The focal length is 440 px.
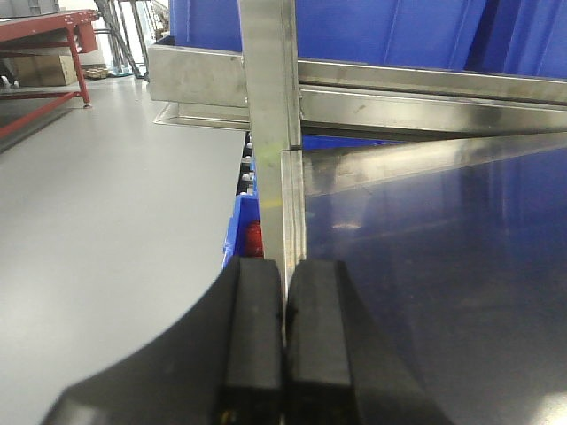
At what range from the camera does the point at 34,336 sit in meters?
1.283

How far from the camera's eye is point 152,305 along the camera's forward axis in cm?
138.9

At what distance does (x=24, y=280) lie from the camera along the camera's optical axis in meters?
1.526

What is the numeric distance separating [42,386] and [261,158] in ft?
3.175

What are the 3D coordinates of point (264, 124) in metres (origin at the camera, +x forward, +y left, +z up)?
(0.545, 0.010, 0.087)

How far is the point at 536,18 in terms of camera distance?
0.572 meters

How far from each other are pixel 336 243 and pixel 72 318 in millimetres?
1236

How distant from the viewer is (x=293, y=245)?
368 mm

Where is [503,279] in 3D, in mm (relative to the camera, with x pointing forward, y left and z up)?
(320, -168, -62)

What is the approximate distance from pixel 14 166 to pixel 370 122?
2.521 metres

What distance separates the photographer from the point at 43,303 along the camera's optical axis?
4.634 ft

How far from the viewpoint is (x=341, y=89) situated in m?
0.554

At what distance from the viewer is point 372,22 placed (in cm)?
62.3

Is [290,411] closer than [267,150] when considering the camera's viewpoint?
Yes

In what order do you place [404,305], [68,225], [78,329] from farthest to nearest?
[68,225] → [78,329] → [404,305]

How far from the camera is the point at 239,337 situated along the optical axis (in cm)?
8.3

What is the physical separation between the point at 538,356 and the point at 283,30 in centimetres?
39.3

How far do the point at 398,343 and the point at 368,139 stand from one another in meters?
0.361

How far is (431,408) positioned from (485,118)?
0.573 meters

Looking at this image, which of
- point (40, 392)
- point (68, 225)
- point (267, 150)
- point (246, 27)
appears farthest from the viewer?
point (68, 225)

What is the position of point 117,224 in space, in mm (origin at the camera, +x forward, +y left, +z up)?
(1862, 657, -128)

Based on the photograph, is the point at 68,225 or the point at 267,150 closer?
the point at 267,150

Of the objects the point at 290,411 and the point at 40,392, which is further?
the point at 40,392
